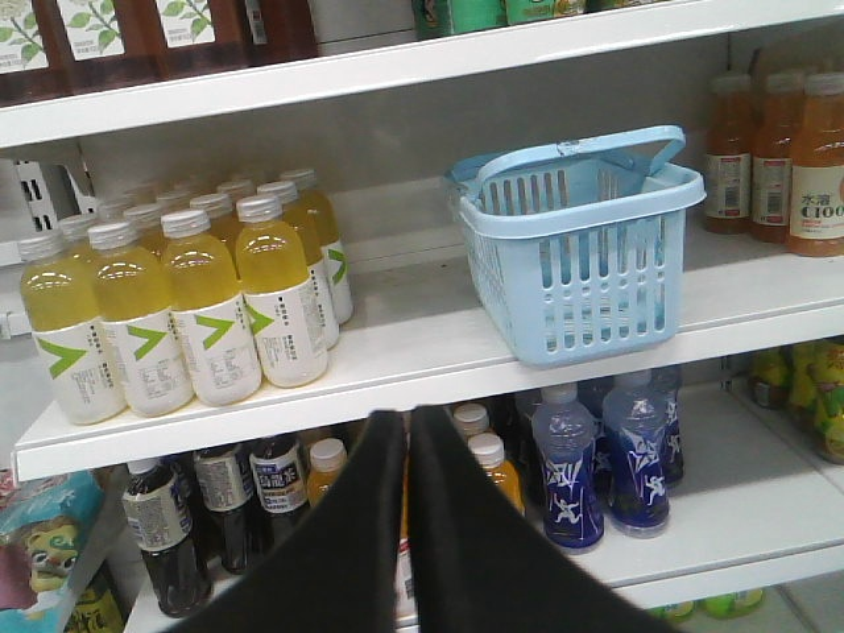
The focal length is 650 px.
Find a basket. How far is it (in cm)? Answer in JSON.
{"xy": [572, 223], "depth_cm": 52.2}
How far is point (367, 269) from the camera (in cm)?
94.0
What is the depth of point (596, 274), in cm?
55.7
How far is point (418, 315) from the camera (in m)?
0.765
